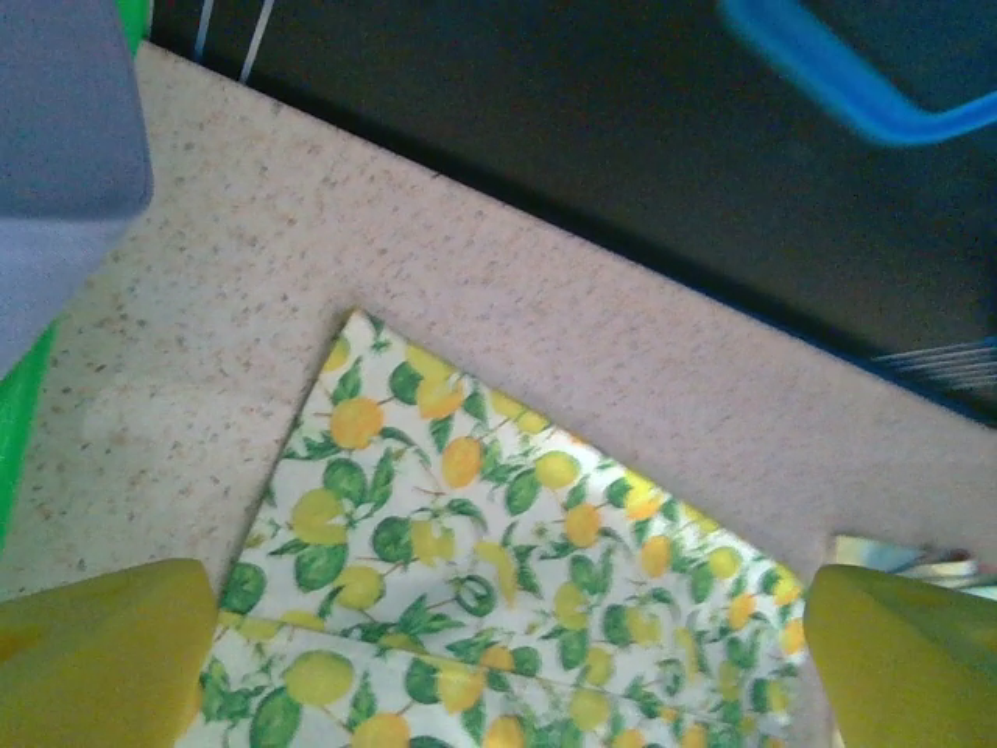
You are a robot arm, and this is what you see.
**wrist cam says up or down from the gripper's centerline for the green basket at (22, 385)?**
up

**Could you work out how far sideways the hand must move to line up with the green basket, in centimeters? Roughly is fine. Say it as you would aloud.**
left: ten centimetres

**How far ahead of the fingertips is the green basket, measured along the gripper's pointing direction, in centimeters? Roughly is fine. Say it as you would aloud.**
four centimetres

